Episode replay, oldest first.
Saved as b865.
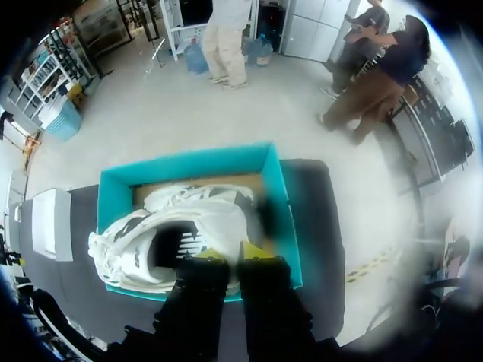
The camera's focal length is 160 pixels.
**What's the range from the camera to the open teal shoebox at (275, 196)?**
The camera is 332 millimetres from the open teal shoebox at (275, 196).

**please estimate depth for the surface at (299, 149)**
1350 millimetres.

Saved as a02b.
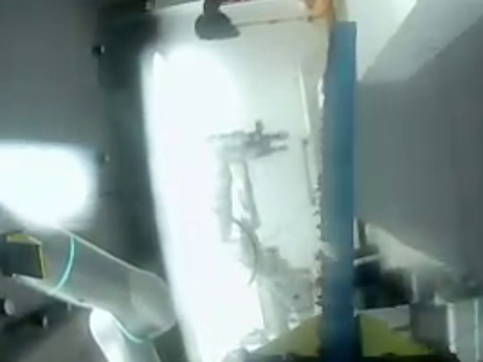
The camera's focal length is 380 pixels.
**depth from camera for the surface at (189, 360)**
Around 4500 millimetres.

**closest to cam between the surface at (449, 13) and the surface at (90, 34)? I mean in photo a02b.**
the surface at (449, 13)

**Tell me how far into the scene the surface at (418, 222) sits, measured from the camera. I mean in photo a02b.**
Approximately 751 millimetres.

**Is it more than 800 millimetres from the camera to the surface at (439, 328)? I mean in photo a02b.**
yep

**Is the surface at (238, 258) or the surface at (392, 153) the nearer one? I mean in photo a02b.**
I'd say the surface at (392, 153).

